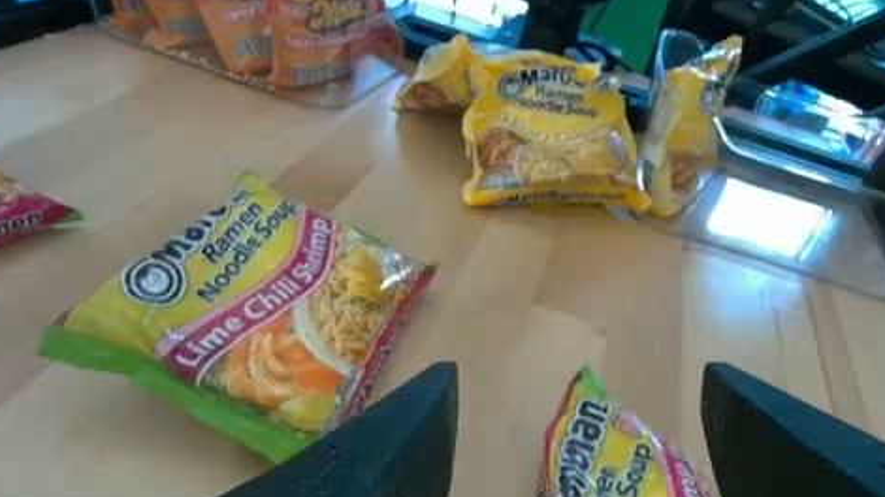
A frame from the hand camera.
What is the depth gap between the gripper fingertips and the yellow packet near (x=550, y=151), along the approach direction only, in centimeters? Roughly is fine.
Approx. 35 centimetres.

